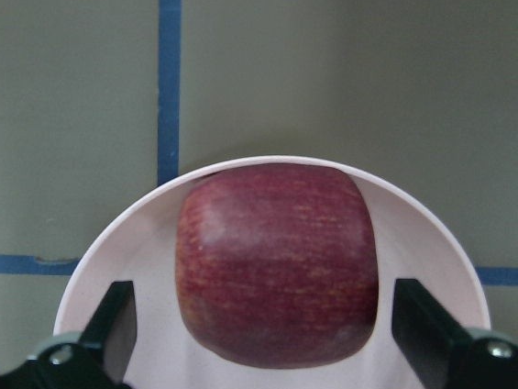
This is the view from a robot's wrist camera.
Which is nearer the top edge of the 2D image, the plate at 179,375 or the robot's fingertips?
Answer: The robot's fingertips
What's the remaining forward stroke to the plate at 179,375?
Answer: Approx. 0.041 meters
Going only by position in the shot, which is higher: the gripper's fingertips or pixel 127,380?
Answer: The gripper's fingertips
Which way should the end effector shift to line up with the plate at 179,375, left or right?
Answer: Left
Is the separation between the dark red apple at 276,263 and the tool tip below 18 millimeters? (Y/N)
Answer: N
